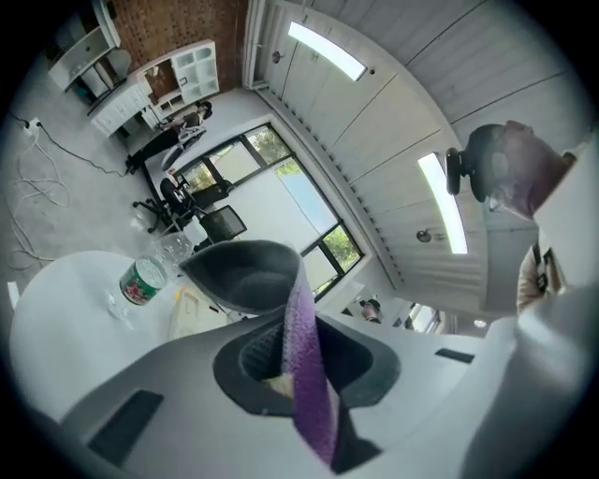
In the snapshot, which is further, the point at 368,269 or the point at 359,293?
the point at 368,269

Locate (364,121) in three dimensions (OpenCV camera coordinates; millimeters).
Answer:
(853, -1637, 1466)

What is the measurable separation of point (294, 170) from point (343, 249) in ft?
6.47

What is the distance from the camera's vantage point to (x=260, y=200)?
8.215ft

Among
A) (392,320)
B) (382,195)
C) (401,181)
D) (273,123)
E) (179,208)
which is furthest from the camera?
(392,320)

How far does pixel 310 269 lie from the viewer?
276.4 centimetres

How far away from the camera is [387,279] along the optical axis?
2991 millimetres

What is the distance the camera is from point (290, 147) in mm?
2638

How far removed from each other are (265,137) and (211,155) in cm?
120.1

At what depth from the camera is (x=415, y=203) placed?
1.69 meters

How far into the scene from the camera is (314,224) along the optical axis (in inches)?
110.20

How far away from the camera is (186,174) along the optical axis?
2127mm

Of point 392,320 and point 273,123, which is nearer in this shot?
point 273,123

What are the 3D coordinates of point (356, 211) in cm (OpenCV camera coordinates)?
(106.3, -58.2, 260.8)

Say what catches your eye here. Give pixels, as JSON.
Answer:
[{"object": "cloth", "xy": [305, 364]}]

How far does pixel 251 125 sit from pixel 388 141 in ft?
8.33

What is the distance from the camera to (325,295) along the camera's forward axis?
8.894 feet

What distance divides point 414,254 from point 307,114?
128.28 inches
